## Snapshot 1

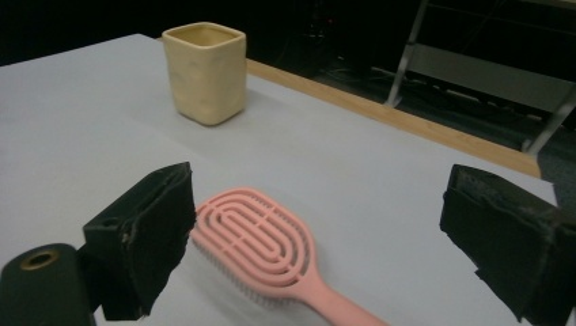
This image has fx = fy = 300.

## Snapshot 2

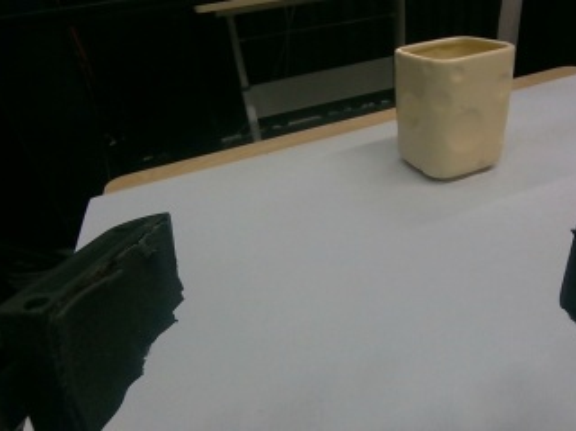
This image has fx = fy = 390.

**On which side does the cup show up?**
right

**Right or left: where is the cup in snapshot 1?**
left

